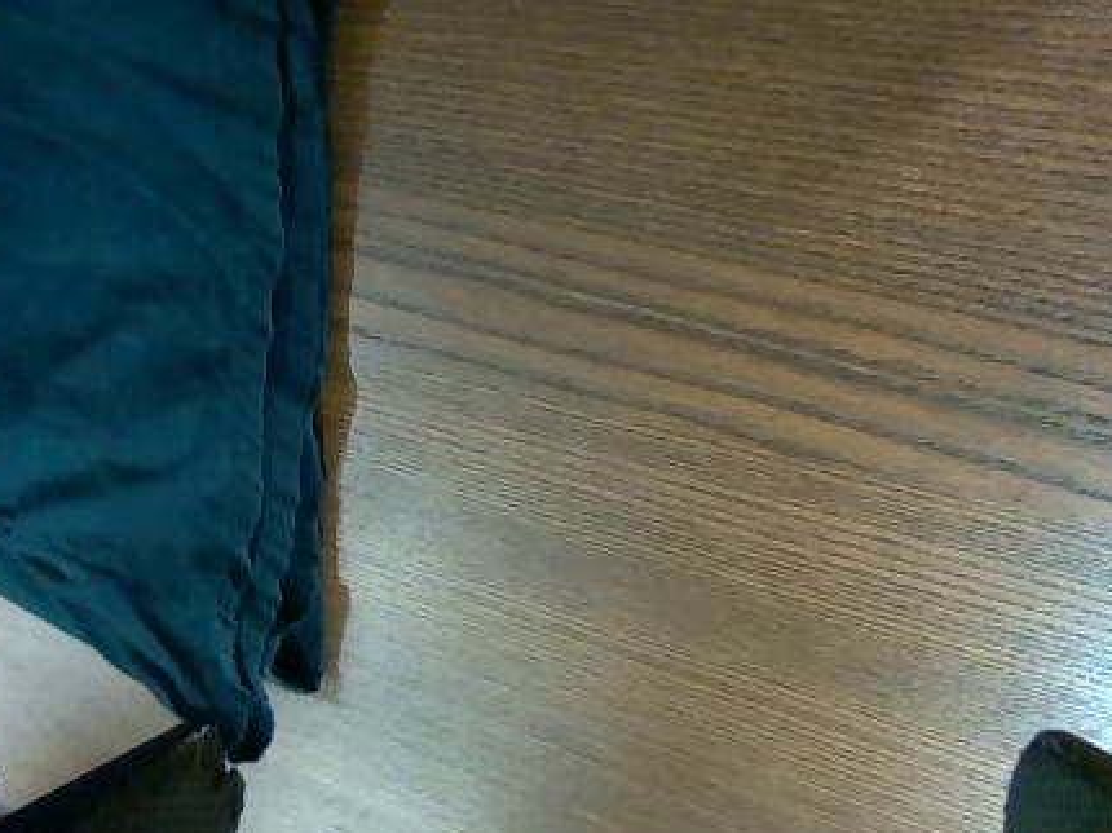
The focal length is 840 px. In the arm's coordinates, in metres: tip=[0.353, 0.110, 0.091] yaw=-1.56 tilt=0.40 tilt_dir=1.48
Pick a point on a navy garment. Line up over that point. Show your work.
Navy garment: at (68, 146)
Going straight down, the gripper lands at: (804, 461)
Error right in the picture: about -0.206 m
Error up in the picture: about 0.062 m
Picture right, in the arm's axes = (cos(yaw), sin(yaw)) = (cos(-1.56), sin(-1.56)) = (0.011, -1.000)
Picture up, in the arm's axes = (-sin(yaw), cos(yaw)) = (1.000, 0.011)
Move = error right * picture right + error up * picture up = -0.206 * (0.011, -1.000) + 0.062 * (1.000, 0.011) = (0.060, 0.207) m
Target = tip + move = (0.353, 0.110) + (0.060, 0.207) = (0.413, 0.317) m
Length of the move = sqrt(0.060^2 + 0.207^2) = 0.216 m
Lined up before moving (within 0.02 m)? 0.216 >= 0.02, so no
